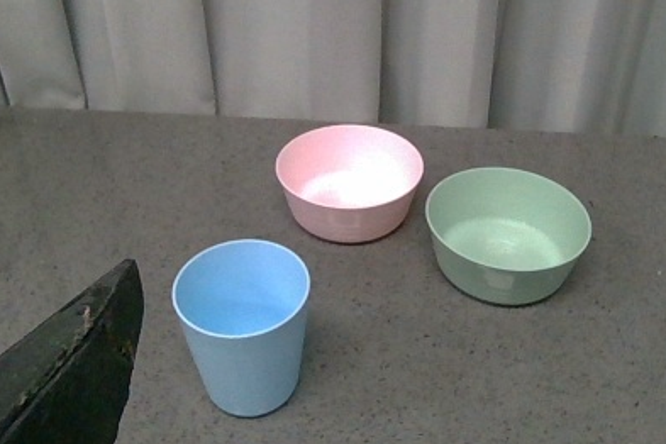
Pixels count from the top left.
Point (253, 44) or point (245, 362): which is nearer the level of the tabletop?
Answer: point (245, 362)
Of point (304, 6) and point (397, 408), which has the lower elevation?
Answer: point (397, 408)
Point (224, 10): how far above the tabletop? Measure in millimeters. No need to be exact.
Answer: 115 millimetres
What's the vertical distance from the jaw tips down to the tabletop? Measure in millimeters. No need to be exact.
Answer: 281 millimetres
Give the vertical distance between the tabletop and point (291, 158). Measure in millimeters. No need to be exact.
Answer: 37 millimetres
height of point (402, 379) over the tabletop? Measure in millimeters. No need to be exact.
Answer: 0 millimetres
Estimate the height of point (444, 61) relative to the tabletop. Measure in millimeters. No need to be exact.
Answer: 71 millimetres
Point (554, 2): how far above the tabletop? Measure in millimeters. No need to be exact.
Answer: 127 millimetres
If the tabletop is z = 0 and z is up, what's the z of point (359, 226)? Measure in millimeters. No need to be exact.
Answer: 25 millimetres
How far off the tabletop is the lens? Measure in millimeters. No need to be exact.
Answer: 351 millimetres
